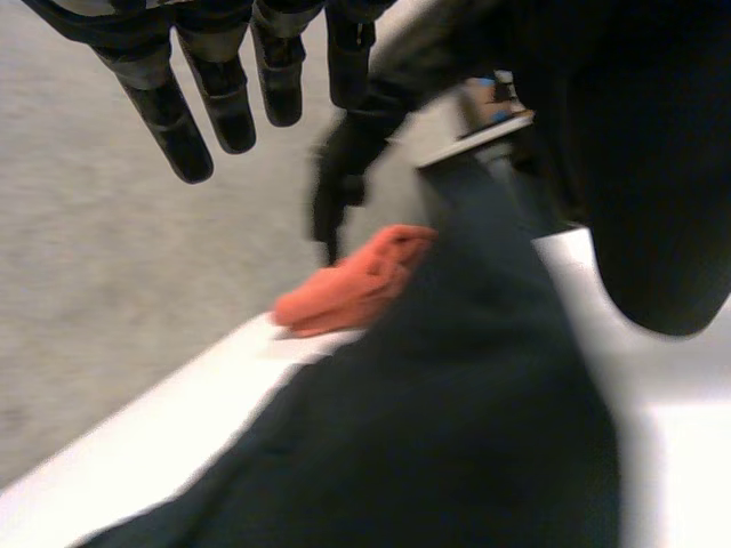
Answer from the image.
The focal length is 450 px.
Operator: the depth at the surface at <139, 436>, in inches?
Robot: About 20.4 in.
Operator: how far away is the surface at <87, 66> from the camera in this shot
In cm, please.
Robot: Maybe 73.3 cm.
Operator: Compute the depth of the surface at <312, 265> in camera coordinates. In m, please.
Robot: It's 1.093 m away.
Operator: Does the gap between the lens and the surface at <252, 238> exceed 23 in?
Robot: yes
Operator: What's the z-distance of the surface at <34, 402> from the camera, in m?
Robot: Looks like 0.583 m.
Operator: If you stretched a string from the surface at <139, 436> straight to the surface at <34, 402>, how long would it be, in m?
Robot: roughly 0.185 m
